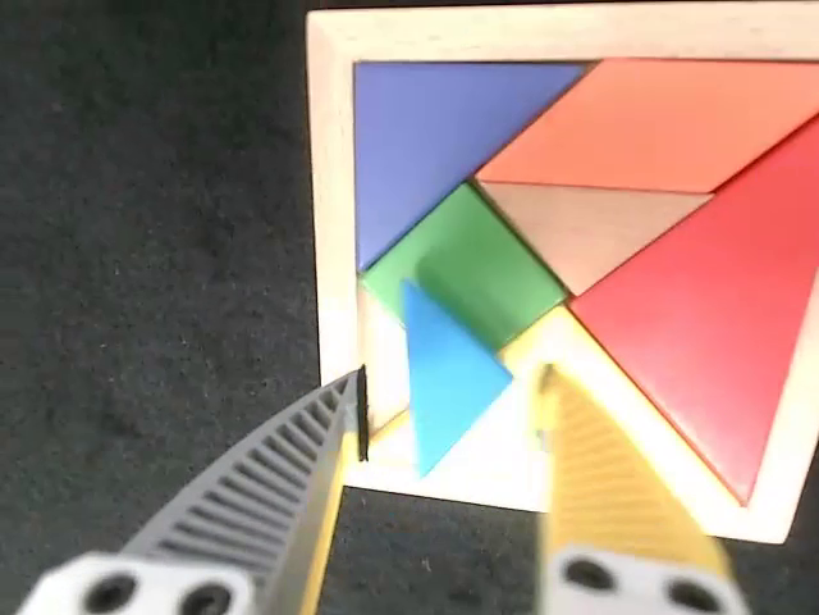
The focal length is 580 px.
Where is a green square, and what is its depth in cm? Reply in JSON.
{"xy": [467, 269], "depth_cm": 13.6}
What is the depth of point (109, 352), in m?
0.171
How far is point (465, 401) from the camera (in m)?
0.125
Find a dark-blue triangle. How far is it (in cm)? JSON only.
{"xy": [435, 142], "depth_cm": 12.8}
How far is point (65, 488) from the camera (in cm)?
19.5
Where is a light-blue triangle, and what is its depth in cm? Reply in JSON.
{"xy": [448, 372], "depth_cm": 12.5}
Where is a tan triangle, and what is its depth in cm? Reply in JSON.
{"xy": [589, 224], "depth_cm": 12.8}
